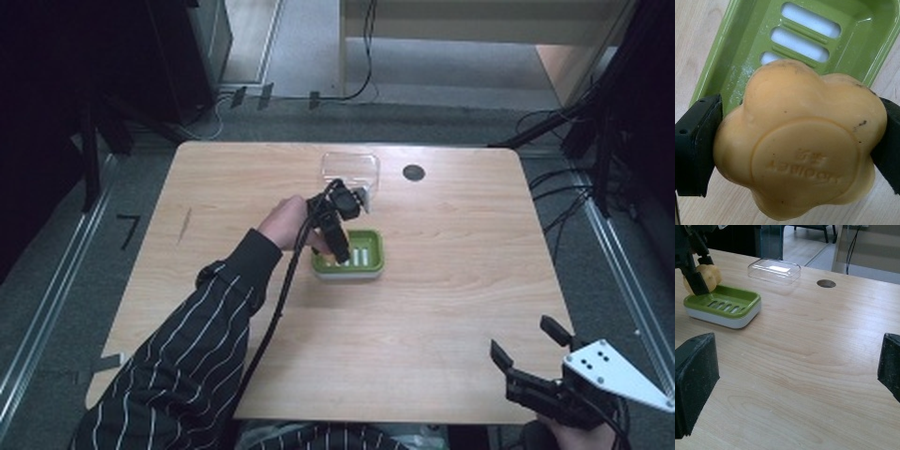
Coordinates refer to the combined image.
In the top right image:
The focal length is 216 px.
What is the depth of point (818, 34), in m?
0.143
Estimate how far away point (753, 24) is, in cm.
13.9
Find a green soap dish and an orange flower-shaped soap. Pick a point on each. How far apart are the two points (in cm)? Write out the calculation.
Green soap dish: at (876, 21), depth: about 12.8 cm
Orange flower-shaped soap: at (802, 146), depth: about 6.1 cm
Offset across the image: about 8.3 cm
Depth offset = 12.8 - 6.1 = 6.7 cm
Straight-line distance = sqrt(offset across the image^2 + depth offset^2) = sqrt(8.3^2 + 6.7^2) = 10.7 cm
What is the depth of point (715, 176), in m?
0.172
